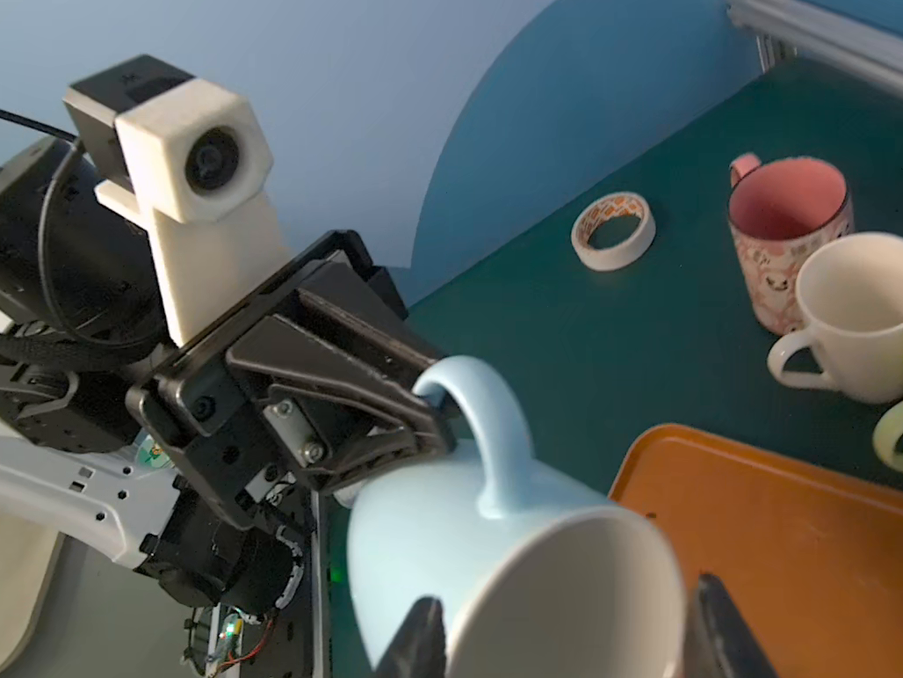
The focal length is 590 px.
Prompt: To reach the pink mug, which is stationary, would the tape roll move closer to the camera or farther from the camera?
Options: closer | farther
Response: closer

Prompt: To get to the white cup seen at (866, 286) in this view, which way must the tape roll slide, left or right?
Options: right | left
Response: right

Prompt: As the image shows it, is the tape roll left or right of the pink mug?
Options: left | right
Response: left

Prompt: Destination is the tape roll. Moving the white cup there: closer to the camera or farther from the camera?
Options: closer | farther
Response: farther

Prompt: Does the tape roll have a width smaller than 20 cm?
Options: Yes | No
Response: Yes

